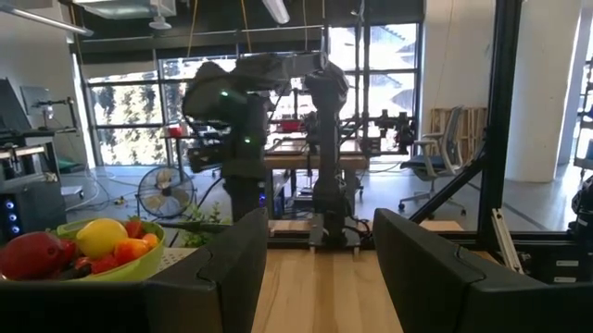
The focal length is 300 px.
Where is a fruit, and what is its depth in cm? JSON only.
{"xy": [102, 238], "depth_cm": 30.8}
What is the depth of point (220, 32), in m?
4.464
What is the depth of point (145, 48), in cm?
462.2
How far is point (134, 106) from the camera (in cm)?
479.9
